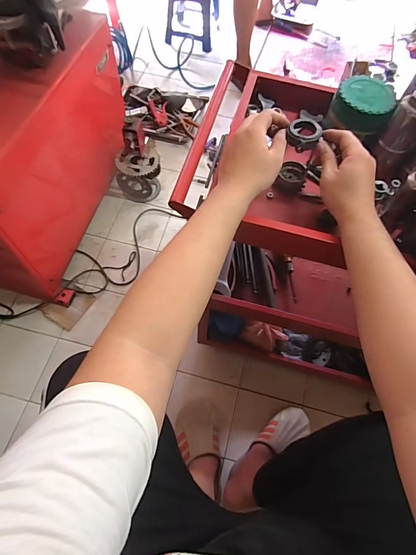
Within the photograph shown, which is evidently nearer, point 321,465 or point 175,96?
point 321,465

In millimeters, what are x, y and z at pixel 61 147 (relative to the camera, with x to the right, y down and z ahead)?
(-554, -493, 1304)

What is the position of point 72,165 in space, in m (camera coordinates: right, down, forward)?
(-0.535, -0.441, 1.359)

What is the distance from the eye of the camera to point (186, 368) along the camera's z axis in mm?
1112

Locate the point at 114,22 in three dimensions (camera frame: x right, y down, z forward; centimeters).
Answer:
(-51.3, -139.2, 188.3)

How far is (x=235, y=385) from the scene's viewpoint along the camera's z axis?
43.98 inches

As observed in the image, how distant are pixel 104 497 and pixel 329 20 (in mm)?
2328

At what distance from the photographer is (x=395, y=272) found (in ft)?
1.329

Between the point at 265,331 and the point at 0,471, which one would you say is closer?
the point at 0,471

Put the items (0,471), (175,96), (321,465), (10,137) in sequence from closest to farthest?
(0,471) < (321,465) < (10,137) < (175,96)

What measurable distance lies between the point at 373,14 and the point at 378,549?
236.5 cm

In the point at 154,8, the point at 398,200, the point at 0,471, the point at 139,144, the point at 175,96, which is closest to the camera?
the point at 0,471

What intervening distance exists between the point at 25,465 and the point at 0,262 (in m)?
1.043

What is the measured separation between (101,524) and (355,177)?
46.3 cm

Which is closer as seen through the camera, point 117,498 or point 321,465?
point 117,498

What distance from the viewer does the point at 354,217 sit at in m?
0.455

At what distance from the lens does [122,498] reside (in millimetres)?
251

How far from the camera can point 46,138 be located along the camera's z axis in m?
1.254

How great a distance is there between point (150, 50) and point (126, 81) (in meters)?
0.242

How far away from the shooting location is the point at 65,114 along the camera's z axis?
1238 mm

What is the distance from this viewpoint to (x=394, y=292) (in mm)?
395

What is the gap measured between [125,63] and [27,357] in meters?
1.540

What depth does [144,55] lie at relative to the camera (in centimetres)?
190.6
